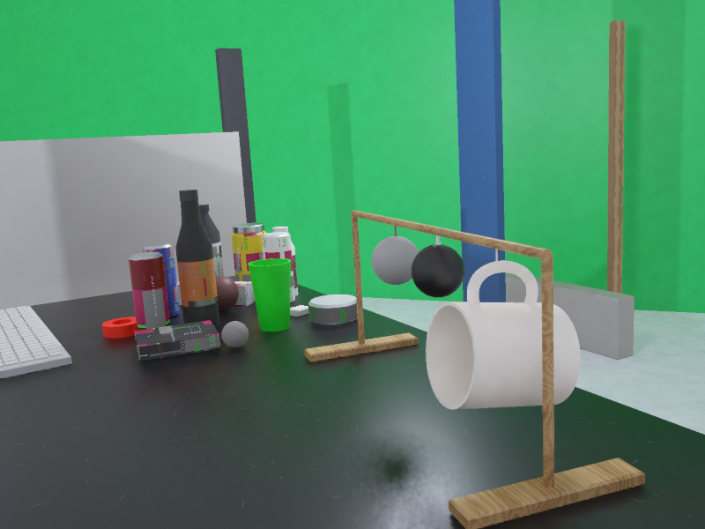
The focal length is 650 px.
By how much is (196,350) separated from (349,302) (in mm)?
258

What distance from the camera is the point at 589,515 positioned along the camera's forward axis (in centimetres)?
48.6

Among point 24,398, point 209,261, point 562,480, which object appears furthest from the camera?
point 209,261

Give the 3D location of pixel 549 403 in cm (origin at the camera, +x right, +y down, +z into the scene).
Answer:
(15.0, 10.5, 49.3)

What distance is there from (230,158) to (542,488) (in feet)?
4.324

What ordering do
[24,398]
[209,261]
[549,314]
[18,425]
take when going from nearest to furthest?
[549,314], [18,425], [24,398], [209,261]

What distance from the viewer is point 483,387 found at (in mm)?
510

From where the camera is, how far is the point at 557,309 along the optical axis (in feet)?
1.822

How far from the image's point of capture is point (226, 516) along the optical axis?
20.26 inches

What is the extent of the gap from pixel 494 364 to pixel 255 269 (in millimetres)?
587

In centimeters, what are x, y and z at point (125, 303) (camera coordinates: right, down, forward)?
(-46.3, 8.0, 132.4)

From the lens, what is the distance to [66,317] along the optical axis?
1231 mm

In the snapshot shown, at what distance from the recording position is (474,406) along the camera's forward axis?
529mm

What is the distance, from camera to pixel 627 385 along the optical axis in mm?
2414

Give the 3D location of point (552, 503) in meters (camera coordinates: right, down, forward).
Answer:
(0.153, 0.182, 0.494)

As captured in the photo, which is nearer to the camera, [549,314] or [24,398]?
[549,314]

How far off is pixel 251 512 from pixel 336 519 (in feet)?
0.230

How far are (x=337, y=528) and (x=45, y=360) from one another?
605mm

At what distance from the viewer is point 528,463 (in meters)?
0.570

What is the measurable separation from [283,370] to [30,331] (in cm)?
49.1

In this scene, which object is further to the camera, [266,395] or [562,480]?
[266,395]

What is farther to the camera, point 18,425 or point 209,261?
point 209,261

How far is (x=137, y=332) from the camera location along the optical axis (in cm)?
100.0
